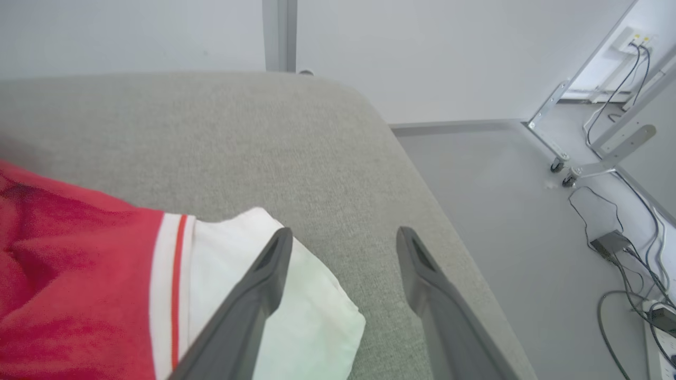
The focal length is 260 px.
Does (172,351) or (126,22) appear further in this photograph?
(126,22)

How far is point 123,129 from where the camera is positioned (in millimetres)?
226

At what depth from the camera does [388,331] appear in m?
0.161

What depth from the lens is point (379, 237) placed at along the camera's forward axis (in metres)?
0.201

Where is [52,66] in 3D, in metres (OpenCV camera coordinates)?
(-0.440, -0.190, 0.376)

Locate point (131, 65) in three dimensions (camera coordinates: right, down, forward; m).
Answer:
(-0.337, -0.204, 0.415)

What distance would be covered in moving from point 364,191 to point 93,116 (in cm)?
25.7

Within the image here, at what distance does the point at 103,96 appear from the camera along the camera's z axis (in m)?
0.250

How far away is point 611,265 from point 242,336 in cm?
89.9

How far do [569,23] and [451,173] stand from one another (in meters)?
0.527

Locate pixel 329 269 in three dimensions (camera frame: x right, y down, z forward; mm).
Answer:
(-5, 54, 176)

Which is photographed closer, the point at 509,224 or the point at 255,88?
the point at 255,88

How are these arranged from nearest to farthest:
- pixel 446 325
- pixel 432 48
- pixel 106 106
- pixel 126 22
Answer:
pixel 446 325 → pixel 106 106 → pixel 126 22 → pixel 432 48

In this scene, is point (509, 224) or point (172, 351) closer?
point (172, 351)

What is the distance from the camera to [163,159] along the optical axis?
21.2cm

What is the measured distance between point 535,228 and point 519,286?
0.595 feet

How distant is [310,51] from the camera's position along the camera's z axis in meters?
0.515

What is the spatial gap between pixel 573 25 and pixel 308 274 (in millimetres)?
1007

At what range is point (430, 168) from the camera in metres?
0.730

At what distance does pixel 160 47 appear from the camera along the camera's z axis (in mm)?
411

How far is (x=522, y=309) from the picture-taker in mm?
518

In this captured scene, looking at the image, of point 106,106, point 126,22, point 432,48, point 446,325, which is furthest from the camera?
point 432,48
